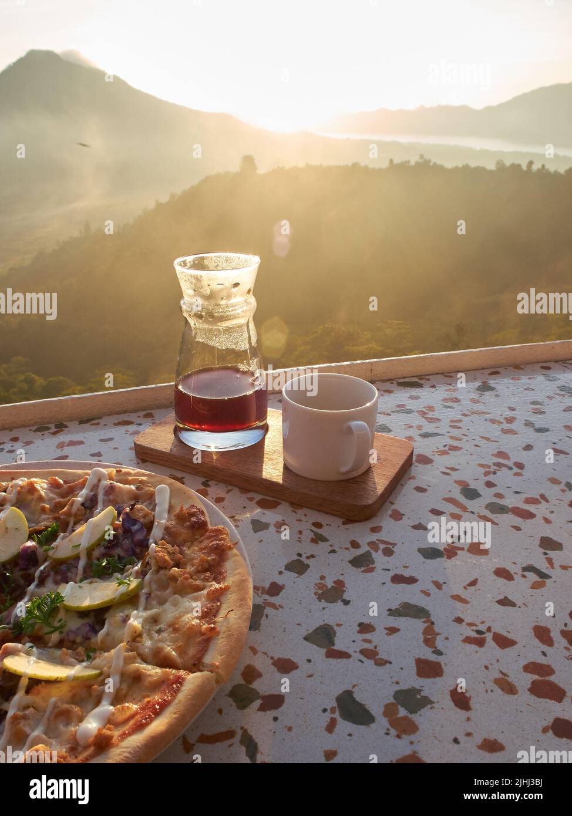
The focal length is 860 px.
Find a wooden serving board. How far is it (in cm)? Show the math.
Location: (276, 475)
Opposite edges: (134, 448), (394, 487)
Span in the image = √((394 − 134)² + (487 − 448)²) = 263 px
Actual span ≈ 20.3 cm
Depth = focal length × actual span / span in the image = 860 × 20.3 / 263 = 66.4 cm
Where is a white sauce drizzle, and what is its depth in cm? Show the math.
Location: (104, 702)
Opposite edges: (83, 746), (124, 644)
Span in the image = √((124 − 83)² + (746 − 644)²) = 110 px
Actual span ≈ 5.8 cm
Depth = focal length × actual span / span in the image = 860 × 5.8 / 110 = 45.3 cm
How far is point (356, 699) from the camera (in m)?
0.485
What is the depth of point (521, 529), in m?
0.619
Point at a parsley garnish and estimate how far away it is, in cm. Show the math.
Location: (41, 614)
Opposite edges: (16, 632), (64, 598)
Span in the image = √((64 − 16)² + (632 − 598)²) = 59 px
Actual span ≈ 3.5 cm
Depth = focal length × actual span / span in the image = 860 × 3.5 / 59 = 51.0 cm
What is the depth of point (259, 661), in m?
0.510
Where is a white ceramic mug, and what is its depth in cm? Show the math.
Location: (328, 425)
Opposite edges: (325, 481), (331, 374)
Span in the image = √((331 − 325)² + (481 − 374)²) = 107 px
Actual span ≈ 7.9 cm
Depth = focal length × actual span / span in the image = 860 × 7.9 / 107 = 63.5 cm
